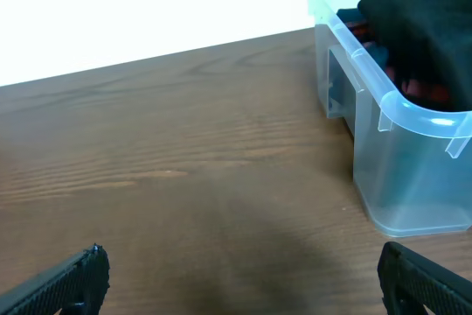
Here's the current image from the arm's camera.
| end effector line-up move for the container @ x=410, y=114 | Right: 9.0 cm and up: 2.9 cm |
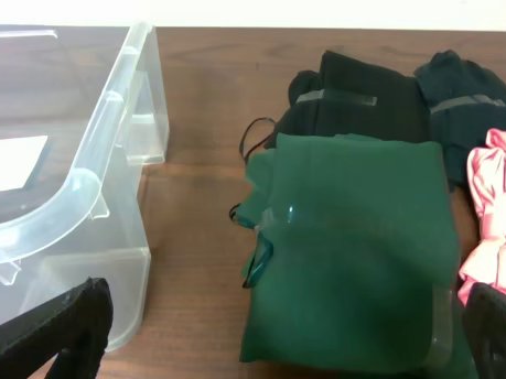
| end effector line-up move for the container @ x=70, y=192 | Left: 8.7 cm and up: 0.8 cm |
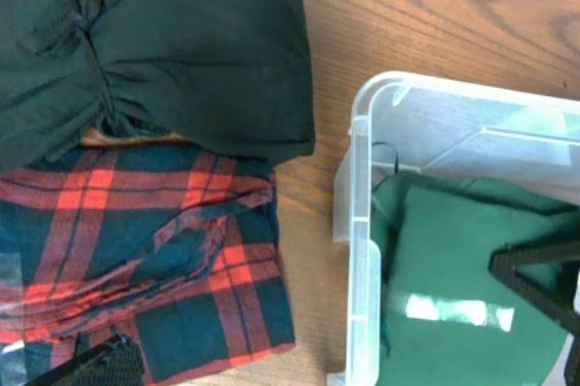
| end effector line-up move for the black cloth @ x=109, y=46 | Left: 16.0 cm and up: 3.3 cm |
